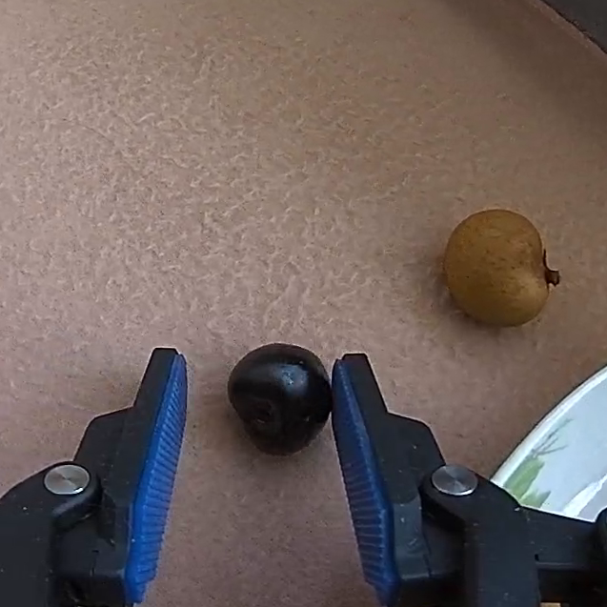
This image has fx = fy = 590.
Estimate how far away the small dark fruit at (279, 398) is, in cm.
12.5
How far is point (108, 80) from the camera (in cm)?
16.8
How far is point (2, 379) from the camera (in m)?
0.13
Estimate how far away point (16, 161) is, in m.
0.15
